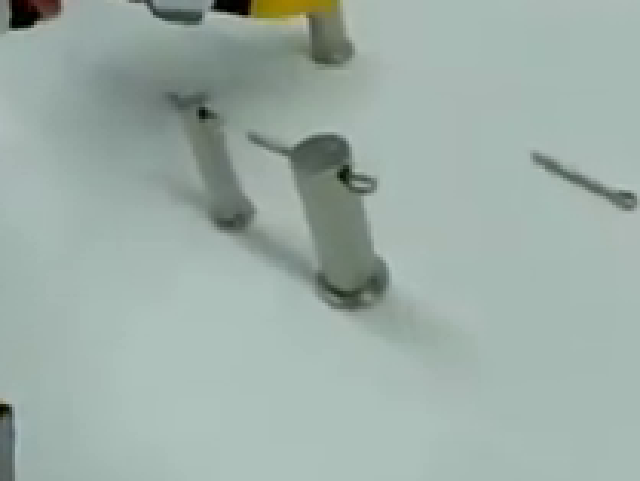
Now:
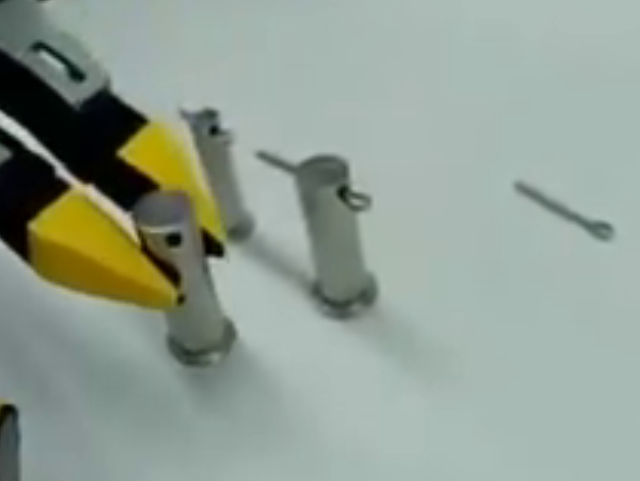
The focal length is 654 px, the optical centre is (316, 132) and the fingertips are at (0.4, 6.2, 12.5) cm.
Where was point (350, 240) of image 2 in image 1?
[356, 225]
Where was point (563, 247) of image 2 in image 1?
[585, 220]
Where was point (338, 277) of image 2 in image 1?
[344, 265]
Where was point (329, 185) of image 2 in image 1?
[329, 167]
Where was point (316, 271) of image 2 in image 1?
[320, 259]
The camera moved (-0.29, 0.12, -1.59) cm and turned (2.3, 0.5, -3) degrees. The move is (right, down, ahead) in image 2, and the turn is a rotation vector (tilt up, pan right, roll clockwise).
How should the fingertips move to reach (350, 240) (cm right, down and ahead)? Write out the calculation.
Match in image 1: (356, 225)
Lens distortion: too large to triangulate
Estimated depth ~ 23.1 cm
Right of the camera = (x - centre x) * depth / focal length = (350 - 316) * 23.1 / 654 = 1.2 cm
Down from the camera = (y - centre y) * depth / focal length = (240 - 132) * 23.1 / 654 = 3.8 cm
Offset = (right, down, depth) - fingertips = (1.2, 3.8, 23.1) - (0.4, 6.2, 12.5) = (0.8, -2.4, 10.6) cm
Would closing now pinch that exact spot? no
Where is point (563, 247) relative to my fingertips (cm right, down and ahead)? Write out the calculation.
Match in image 1: (585, 220)
Lens distortion: too large to triangulate
Estimated depth ~ 25.7 cm
Right of the camera ~ 10.4 cm
Down from the camera ~ 4.8 cm
Offset = (right, down, depth) - fingertips = (10.4, 4.8, 25.7) - (0.4, 6.2, 12.5) = (10.0, -1.4, 13.2) cm
Would closing now pinch that exact spot? no
